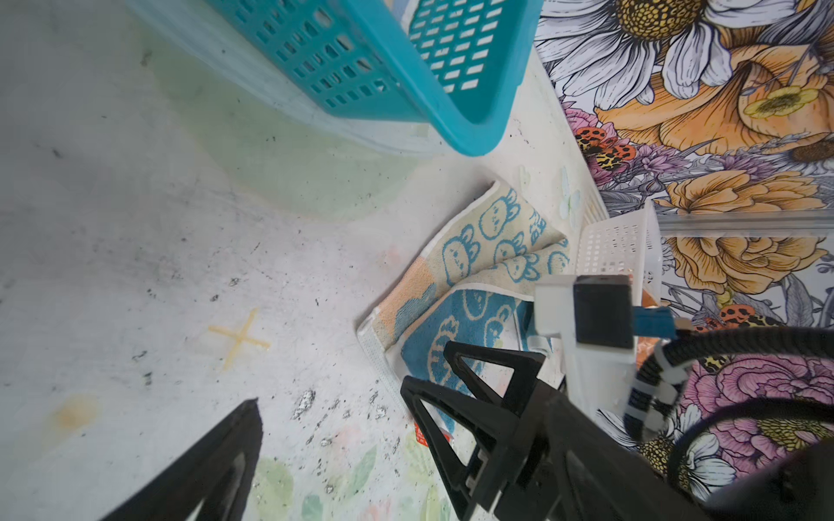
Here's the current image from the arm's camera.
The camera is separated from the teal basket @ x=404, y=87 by 0.101 m.
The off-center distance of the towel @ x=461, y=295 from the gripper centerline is 0.058 m to the right.
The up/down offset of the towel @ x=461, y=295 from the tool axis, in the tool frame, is 0.082 m down.
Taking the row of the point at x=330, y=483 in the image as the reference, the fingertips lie above it.
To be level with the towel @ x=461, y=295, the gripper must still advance 0.182 m.
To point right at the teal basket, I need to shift 0.001 m to the right and 0.089 m up.
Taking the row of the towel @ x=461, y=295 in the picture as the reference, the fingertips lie below it.
